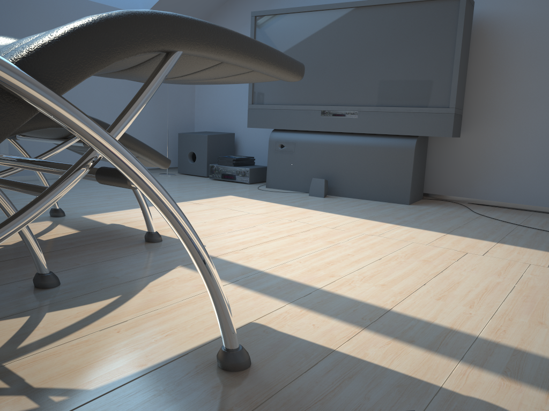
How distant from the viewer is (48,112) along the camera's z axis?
24.7 inches

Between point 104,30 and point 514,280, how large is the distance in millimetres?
1615

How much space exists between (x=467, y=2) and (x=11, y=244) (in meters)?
3.05

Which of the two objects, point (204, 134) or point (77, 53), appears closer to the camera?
point (77, 53)

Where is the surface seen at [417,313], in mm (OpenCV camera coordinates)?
(415, 314, 1380)

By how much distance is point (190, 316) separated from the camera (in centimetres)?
129

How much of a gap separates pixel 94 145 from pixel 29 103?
0.34ft

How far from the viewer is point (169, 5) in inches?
177

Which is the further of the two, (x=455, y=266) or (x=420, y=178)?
(x=420, y=178)

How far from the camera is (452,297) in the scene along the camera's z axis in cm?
153

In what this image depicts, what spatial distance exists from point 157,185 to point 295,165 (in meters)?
3.10

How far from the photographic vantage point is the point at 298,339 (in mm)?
1177

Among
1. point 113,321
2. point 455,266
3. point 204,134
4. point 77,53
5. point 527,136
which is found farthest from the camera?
point 204,134

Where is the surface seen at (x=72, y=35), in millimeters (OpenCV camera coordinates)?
(-288, -244, 678)

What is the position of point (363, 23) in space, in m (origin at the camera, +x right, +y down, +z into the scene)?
(0.65, -1.33, 3.48)

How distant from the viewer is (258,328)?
1.23 meters

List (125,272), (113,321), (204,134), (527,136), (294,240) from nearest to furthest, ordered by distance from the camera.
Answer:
1. (113,321)
2. (125,272)
3. (294,240)
4. (527,136)
5. (204,134)

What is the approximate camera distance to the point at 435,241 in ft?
7.59

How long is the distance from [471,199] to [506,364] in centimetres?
272

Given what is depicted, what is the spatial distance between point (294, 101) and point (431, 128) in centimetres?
112

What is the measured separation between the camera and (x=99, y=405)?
869 millimetres

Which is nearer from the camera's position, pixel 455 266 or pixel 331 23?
pixel 455 266

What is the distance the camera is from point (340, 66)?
3.61 m
